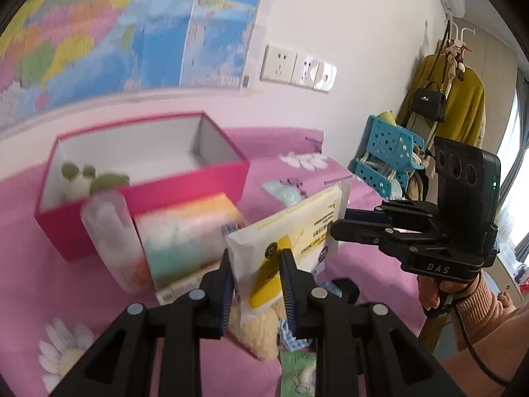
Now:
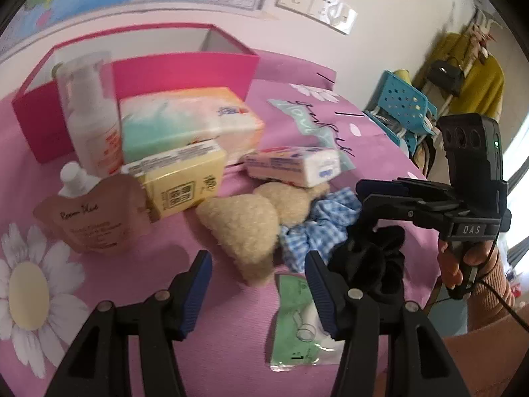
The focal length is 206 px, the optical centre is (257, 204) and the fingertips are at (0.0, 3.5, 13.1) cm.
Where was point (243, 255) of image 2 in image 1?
[256, 347]
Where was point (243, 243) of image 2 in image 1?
[255, 340]
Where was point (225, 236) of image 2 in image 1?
[242, 337]
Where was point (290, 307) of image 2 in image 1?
[289, 372]
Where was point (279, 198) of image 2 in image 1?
[276, 302]
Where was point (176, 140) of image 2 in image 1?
[192, 265]
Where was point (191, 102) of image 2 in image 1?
[197, 224]
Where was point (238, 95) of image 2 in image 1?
[235, 203]
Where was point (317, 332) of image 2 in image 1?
[311, 386]
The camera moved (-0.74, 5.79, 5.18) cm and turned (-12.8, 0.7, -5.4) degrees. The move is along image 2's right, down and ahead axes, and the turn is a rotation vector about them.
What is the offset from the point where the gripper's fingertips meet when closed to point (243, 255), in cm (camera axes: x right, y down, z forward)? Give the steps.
In image 1: (256, 347)
Lens distortion: too large to triangulate
Estimated depth: about 13.0 cm
Right of the camera = (x - centre x) * depth / focal length = (243 - 257) * 13.0 / 206 = -0.9 cm
Down from the camera = (y - centre y) * depth / focal length = (255 - 204) * 13.0 / 206 = 3.2 cm
Offset = (right, down, depth) - fingertips = (-0.9, 3.2, 13.0) - (0.0, 3.5, 13.1) = (-0.9, -0.3, -0.1) cm
Would the fingertips close on that exact spot? yes
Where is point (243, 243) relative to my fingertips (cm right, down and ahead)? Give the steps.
In image 1: (255, 340)
Lens distortion: too large to triangulate
Estimated depth: about 12.9 cm
Right of the camera = (x - centre x) * depth / focal length = (243 - 257) * 12.9 / 206 = -0.9 cm
Down from the camera = (y - centre y) * depth / focal length = (243 - 204) * 12.9 / 206 = 2.4 cm
Offset = (right, down, depth) - fingertips = (-0.9, 2.4, 12.9) - (0.0, 3.5, 13.1) = (-0.9, -1.1, -0.2) cm
Would the fingertips close on that exact spot? yes
